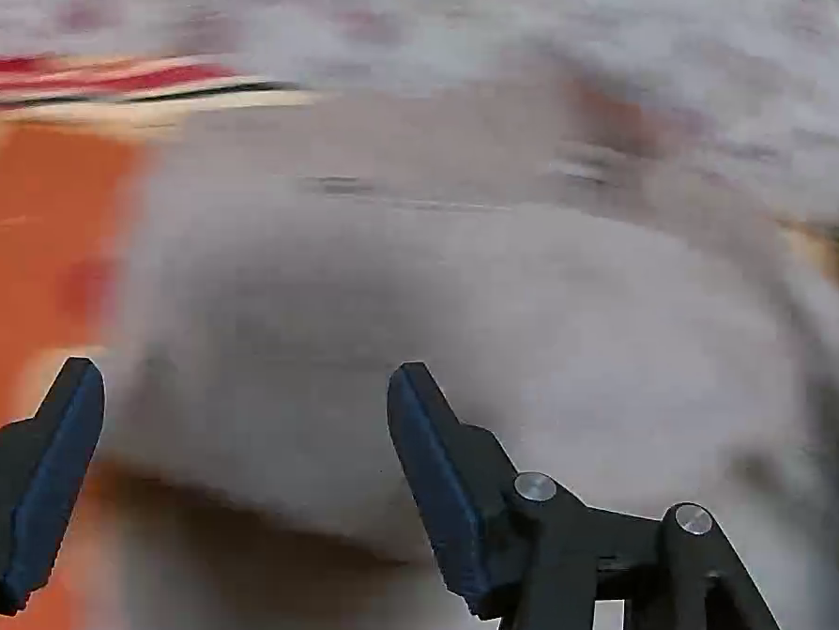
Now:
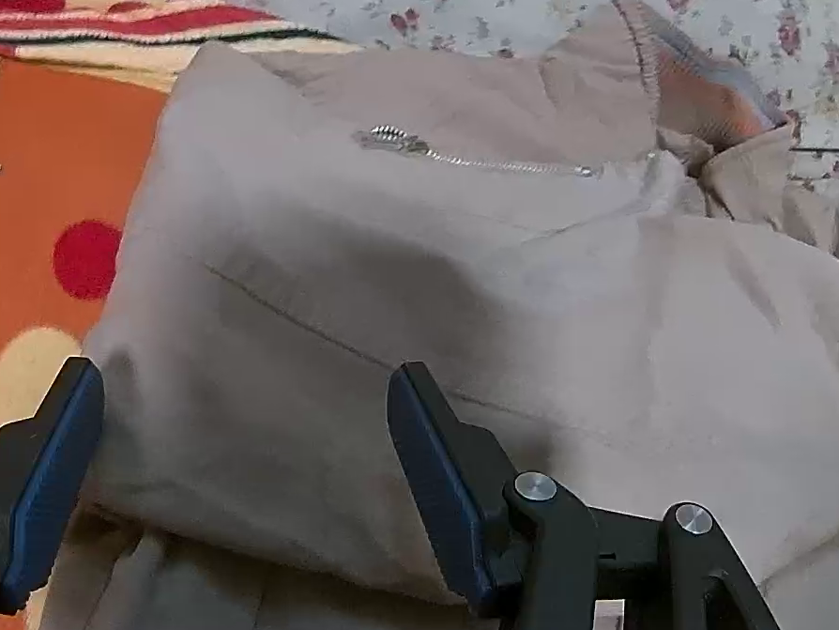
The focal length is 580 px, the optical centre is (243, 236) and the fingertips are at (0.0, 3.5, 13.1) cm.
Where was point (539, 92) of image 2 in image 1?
[484, 130]
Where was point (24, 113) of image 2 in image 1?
[32, 166]
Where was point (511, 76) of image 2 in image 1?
[459, 116]
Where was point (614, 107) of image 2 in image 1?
[550, 143]
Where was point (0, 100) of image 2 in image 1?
[8, 156]
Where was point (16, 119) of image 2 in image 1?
[25, 172]
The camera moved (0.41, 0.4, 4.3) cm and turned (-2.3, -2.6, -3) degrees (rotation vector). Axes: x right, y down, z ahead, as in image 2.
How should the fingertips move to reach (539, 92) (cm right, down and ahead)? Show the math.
In image 1: (484, 130)
Lens distortion: too large to triangulate
Estimated depth ≈ 24.0 cm
Right of the camera ≈ 13.8 cm
Down from the camera ≈ -6.7 cm
From the fingertips = (right, down, depth) - fingertips = (13.8, -6.7, 24.0) - (0.0, 3.5, 13.1) = (13.8, -10.2, 10.9) cm
Would closing now pinch that exact spot? no
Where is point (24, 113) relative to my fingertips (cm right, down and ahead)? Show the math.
In image 1: (32, 166)
Lens distortion: significant, but it mostly cancels in the depth
Corrected for the turn = (32, 166) rotated by (2.3, 2.6, 3) degrees = (65, 133)
Disparity in x = 65 - 24 = 41 px
Pixels from centre = 65 - 243 = -178 px
Depth = (focal length * move right - pixels from centre * move ahead) / disparity = (580 * 0.41 - (-178) * 4.3) / 41 = (237.8 - (-765.4)) / 41 = 1003.2 / 41 = 24.5 cm
Right of the camera ≈ -9.8 cm
Down from the camera ≈ -5.5 cm
From the fingertips = (right, down, depth) - fingertips = (-9.8, -5.5, 24.5) - (0.0, 3.5, 13.1) = (-9.8, -9.0, 11.4) cm
Would closing now pinch that exact spot? no
